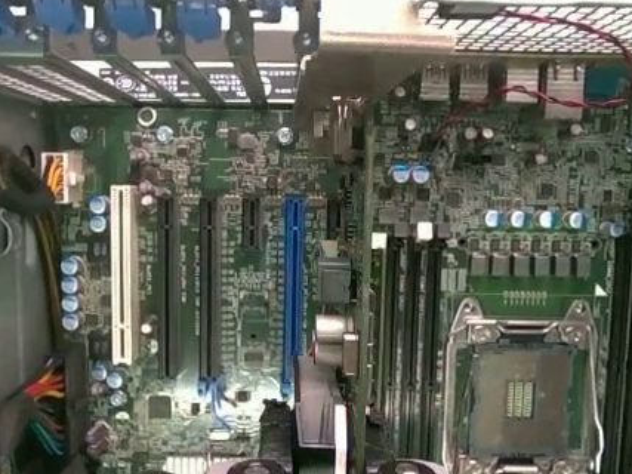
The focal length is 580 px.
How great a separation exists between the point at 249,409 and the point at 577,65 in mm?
221

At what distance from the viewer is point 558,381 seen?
296 mm

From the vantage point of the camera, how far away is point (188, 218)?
285 millimetres

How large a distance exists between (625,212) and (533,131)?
6.2cm

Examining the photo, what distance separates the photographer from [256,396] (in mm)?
292

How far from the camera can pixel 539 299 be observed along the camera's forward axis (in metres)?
0.294

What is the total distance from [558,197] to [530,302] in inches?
2.12

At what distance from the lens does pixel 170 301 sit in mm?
284

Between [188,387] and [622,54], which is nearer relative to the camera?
[622,54]

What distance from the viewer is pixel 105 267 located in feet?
0.927

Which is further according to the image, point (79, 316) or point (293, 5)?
point (79, 316)

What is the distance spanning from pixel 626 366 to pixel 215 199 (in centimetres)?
22.2

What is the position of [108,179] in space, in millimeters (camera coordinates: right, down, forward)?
(-101, -28, 281)

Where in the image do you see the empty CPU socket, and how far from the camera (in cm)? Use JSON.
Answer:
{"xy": [521, 393], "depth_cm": 29.7}

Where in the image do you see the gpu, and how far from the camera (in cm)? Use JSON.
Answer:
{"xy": [321, 402], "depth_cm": 13.9}

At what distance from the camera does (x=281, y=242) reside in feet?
0.940

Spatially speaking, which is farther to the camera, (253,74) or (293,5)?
(253,74)

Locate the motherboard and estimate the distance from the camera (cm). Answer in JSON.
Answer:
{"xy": [250, 178], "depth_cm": 28.4}

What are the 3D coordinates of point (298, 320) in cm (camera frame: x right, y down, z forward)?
(-0.9, 4.1, 28.8)

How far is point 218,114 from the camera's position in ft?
0.925
